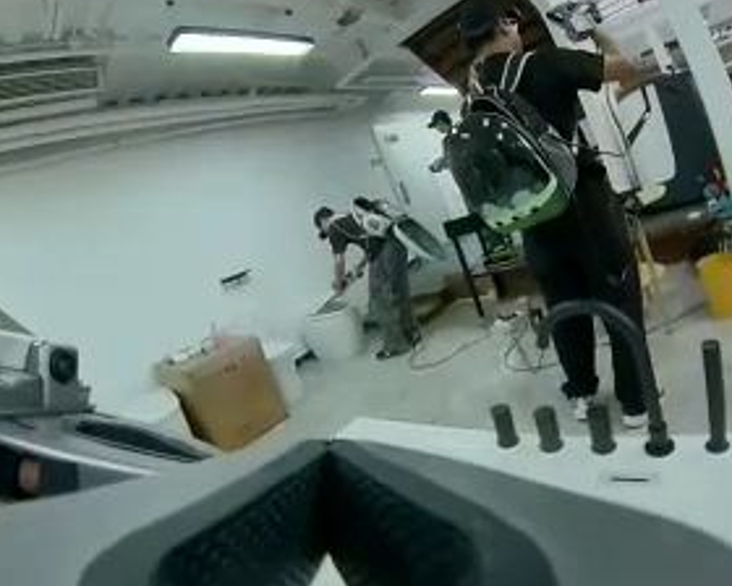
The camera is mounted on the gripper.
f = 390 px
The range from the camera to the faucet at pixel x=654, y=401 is 0.57 meters.
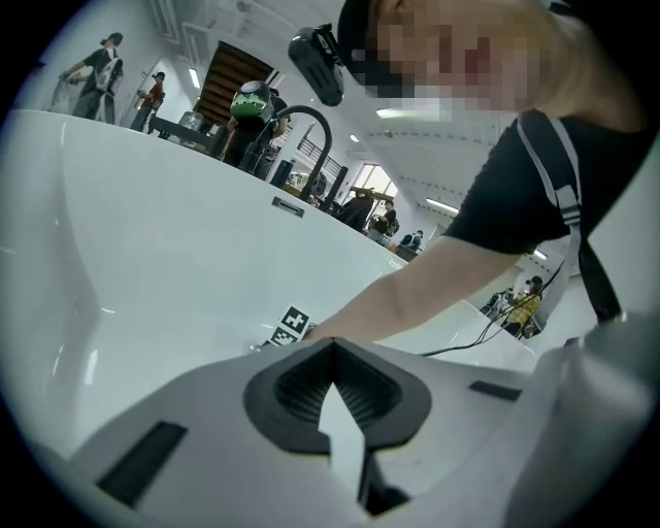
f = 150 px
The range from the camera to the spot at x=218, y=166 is 0.30 meters.
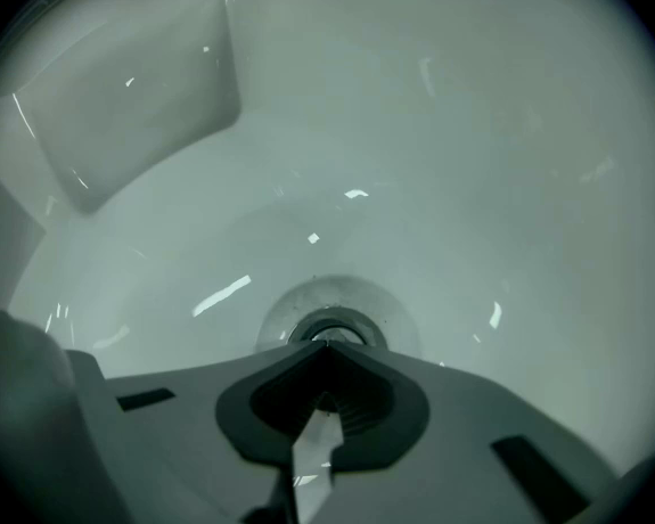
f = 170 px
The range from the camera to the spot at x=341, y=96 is 0.28 meters.
